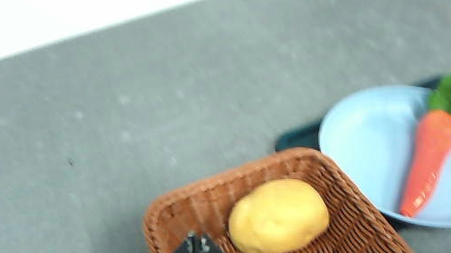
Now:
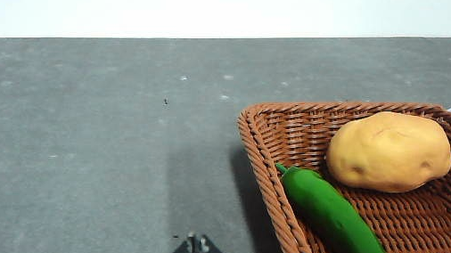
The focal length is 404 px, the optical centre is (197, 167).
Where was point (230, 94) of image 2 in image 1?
[131, 130]
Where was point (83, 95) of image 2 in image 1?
out of view
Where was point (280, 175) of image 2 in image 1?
out of view
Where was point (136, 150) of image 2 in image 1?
[60, 250]
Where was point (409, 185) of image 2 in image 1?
[299, 249]
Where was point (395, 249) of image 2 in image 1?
out of view
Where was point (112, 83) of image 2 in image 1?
[8, 148]
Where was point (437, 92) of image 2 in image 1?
[321, 63]
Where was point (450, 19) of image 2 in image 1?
out of view
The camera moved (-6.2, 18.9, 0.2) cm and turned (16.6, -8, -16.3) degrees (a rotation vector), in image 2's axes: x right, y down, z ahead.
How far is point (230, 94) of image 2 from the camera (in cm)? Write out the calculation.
Match in image 1: (131, 130)
Lens distortion: small
Without the rotation = (131, 130) rotated by (-16.6, 8, 16.3) degrees = (184, 237)
Disparity in y = 237 - 94 = 143 px
Pixels from centre = 237 - 167 = 70 px
Depth = (focal length * move down - pixels from centre * move ahead) / disparity = (404 * 18.9 - 70 * 0.2) / 143 = (7635.6 - 14) / 143 = 7621.6 / 143 = 53.3 cm
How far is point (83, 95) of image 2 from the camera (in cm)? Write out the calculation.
Match in image 1: out of view, so can't triangulate
Depth ~ 51.5 cm
